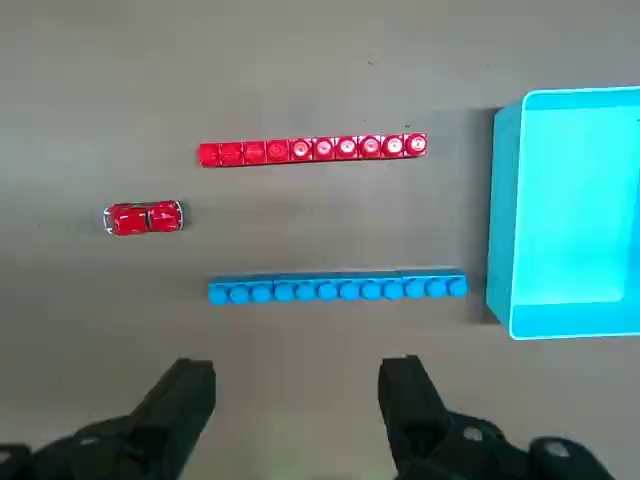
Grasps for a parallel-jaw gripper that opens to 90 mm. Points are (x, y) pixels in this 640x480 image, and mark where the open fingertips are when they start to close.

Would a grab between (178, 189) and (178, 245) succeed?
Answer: No

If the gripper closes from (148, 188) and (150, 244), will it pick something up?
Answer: Yes

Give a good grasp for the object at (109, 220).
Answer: [[142, 197], [148, 238]]

